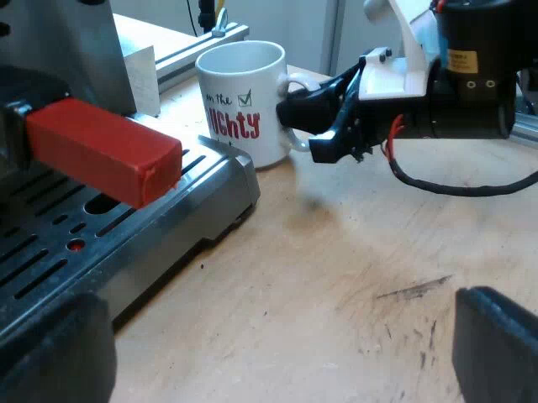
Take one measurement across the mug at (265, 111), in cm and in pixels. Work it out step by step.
Real span ~ 11.9 cm
Endpoints: (250, 42), (276, 162)
Span in pixels = sqrt((276 - 250)**2 + (162 - 42)**2) = 123 px
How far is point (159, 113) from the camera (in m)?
0.559
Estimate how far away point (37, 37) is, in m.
0.338
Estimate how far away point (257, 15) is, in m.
1.396
